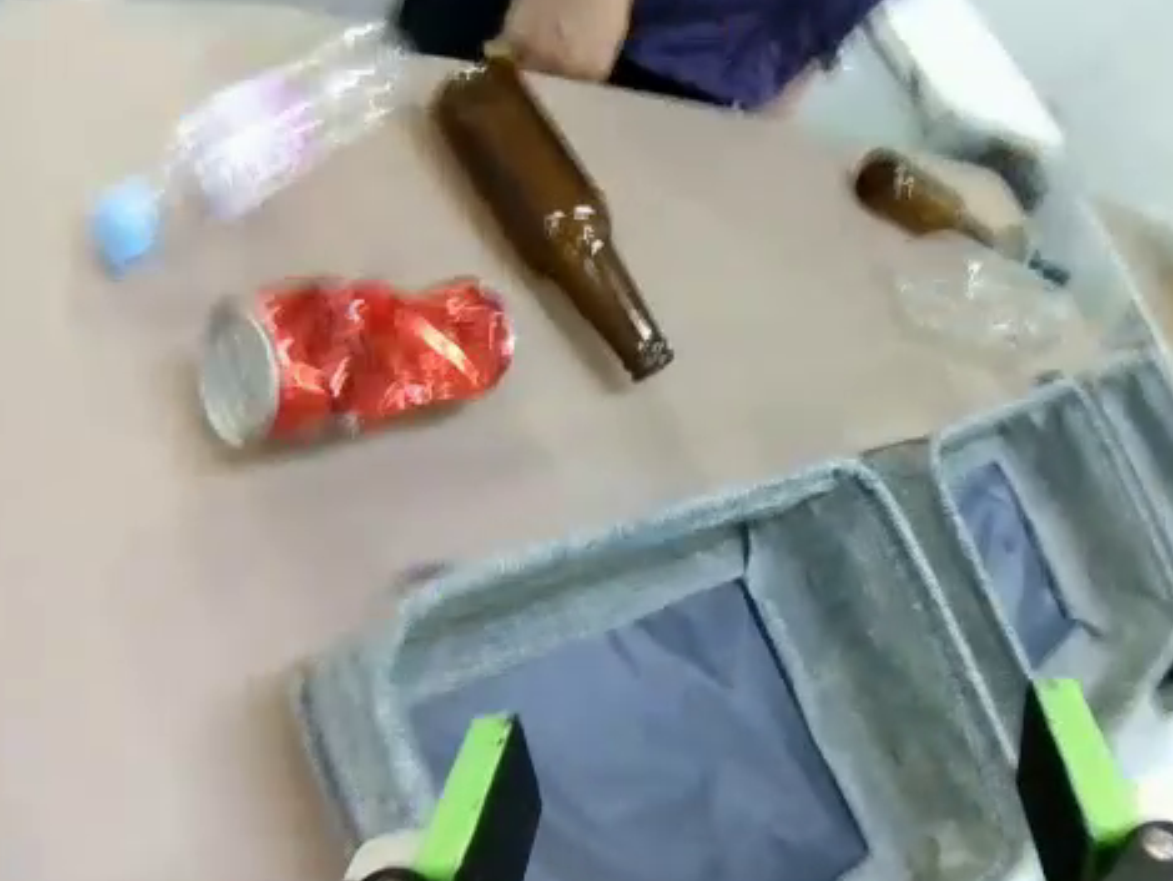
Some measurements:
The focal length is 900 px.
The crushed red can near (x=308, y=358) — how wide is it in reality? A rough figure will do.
~59 mm.
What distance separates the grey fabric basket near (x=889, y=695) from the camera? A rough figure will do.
~446 mm.
